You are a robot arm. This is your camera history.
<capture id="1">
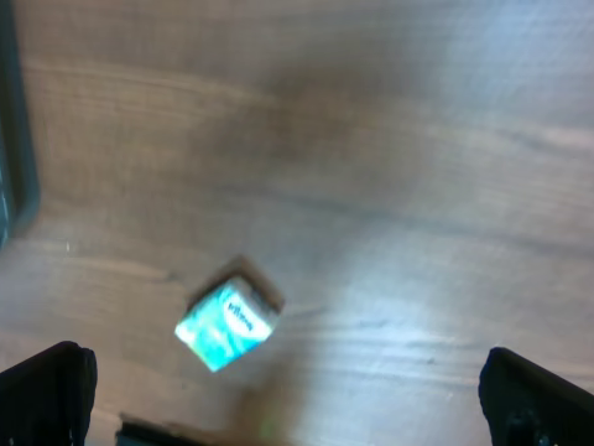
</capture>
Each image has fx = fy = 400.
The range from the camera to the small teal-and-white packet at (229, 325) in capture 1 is 32 centimetres.
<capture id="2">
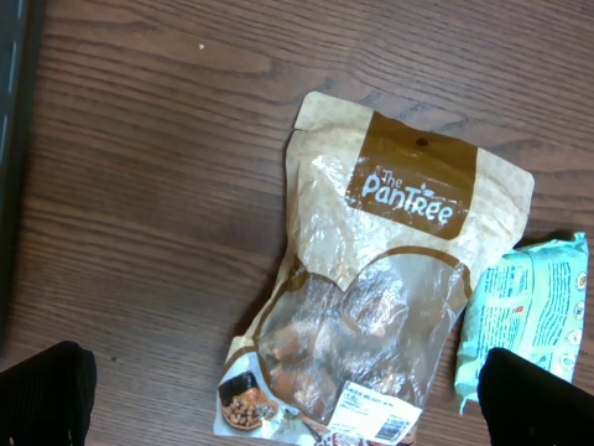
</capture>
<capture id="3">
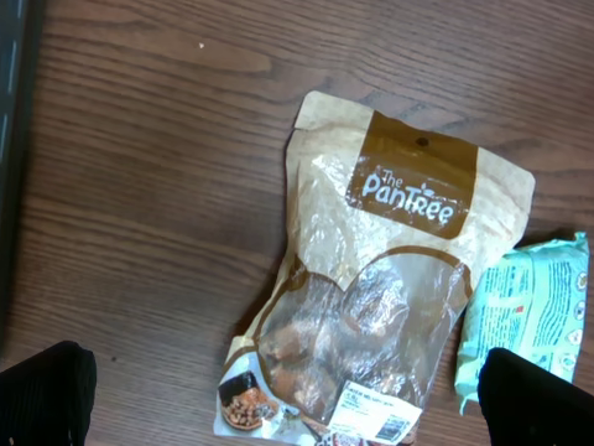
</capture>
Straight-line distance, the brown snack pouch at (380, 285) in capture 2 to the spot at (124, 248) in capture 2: 16 centimetres.
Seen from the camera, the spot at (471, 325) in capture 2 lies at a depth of 27 centimetres.
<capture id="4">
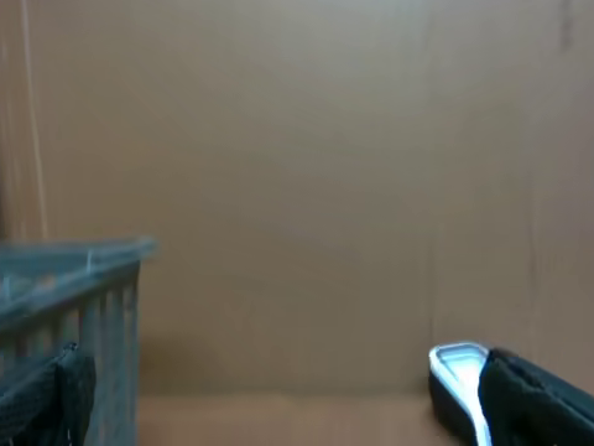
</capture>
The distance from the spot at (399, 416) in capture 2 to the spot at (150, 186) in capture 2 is 21 centimetres.
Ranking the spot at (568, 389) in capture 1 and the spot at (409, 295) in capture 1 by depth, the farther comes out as the spot at (409, 295) in capture 1.
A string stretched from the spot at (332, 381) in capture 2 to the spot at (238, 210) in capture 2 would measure 12 centimetres.
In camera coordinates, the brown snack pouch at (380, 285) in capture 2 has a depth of 24 centimetres.
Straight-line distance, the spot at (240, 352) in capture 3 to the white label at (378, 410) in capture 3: 9 centimetres.
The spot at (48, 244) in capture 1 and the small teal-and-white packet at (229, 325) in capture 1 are 19 centimetres apart.
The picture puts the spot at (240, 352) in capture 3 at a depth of 25 centimetres.
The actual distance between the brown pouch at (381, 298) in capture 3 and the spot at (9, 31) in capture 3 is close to 24 centimetres.
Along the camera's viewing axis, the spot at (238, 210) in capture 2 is 26 centimetres out.
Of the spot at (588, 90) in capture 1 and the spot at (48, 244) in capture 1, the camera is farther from the spot at (48, 244) in capture 1.
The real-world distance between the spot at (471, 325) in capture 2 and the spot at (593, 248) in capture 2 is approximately 11 centimetres.
